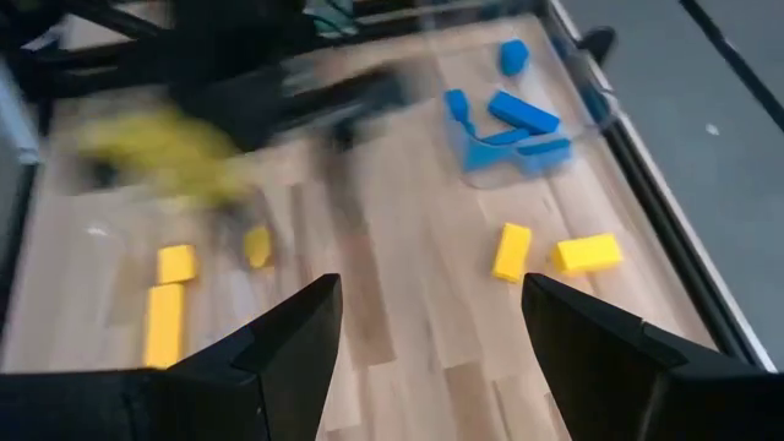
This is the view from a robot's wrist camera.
how wide the yellow bar block at pixel <583, 255> is? Answer: 1.4 inches
Figure out the length of the yellow bar block at pixel <583, 255>. Answer: 2.7 inches
Camera distance of the yellow bar block at pixel <583, 255>? Answer: 16.3 inches
